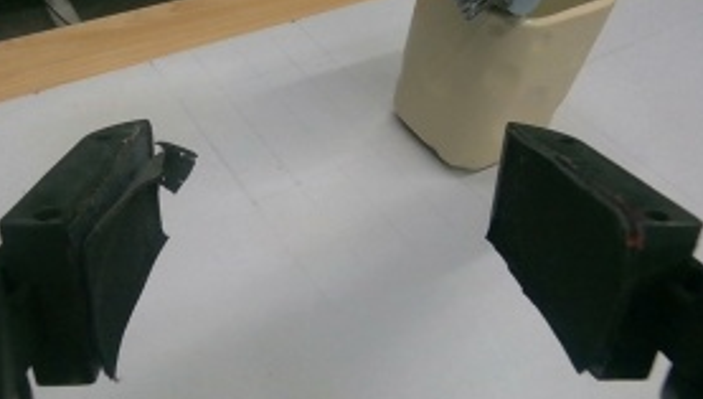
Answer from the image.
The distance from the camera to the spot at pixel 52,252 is 0.07 m.
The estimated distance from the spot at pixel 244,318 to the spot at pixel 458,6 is 0.18 m.
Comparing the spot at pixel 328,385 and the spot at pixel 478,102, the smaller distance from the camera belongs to the spot at pixel 328,385.
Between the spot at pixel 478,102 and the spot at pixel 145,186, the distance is 0.24 m.
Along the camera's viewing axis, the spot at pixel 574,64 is 0.31 m out.
